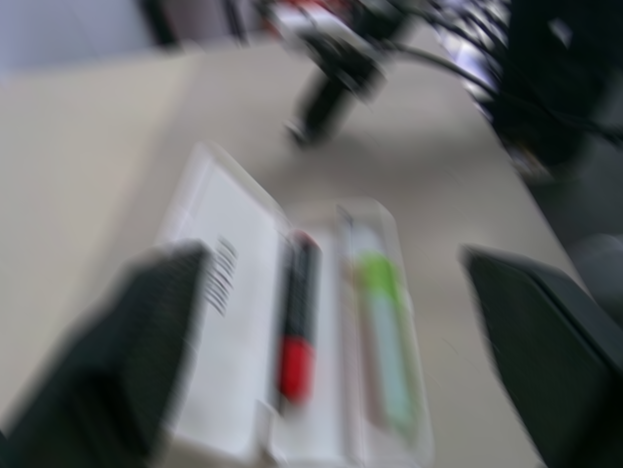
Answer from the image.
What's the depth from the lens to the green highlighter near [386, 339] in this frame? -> Approx. 23.7 cm
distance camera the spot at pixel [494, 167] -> Approx. 34.7 cm
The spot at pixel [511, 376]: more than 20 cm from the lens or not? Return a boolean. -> False
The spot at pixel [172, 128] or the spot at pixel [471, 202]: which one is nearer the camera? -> The spot at pixel [471, 202]
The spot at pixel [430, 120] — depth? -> Approx. 41.4 cm
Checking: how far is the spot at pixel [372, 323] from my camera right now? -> Approx. 24.9 cm
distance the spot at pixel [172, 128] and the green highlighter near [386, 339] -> Approx. 40.2 cm
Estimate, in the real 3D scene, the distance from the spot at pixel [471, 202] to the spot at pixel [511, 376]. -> Approx. 26.4 cm
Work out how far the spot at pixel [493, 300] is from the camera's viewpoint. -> Approx. 8.8 cm
